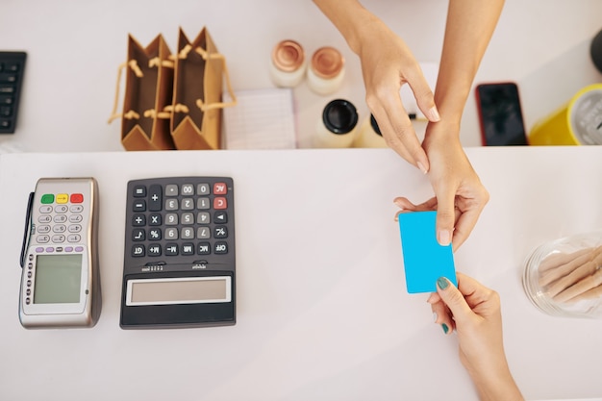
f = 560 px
Length of the blue credit card near (424, 252) (longest side)? I need it in cm. A rough figure will do.
My estimate is 9 cm.
For a two-finger grasp, how wide is the white bottle with black lid near (337, 125)? I need it in cm. A rough figure will do.
Approximately 7 cm.
Please work out how wide the black smartphone is. I need it in cm. A rough figure will do.
Maybe 7 cm.
How wide is the white jar near (326, 71) where the fingers would close on it? I need it in cm. A rough figure will do.
6 cm, roughly.
What's the straight distance from the brown paper bag near (198, 93) over to the white bottle with black lid near (337, 125)? I need it in cm. A rough figure will do.
Just about 22 cm.
I'd like the distance from the camera to the black smartphone. I need it in cm. A rough figure will do.
I'd estimate 91 cm.
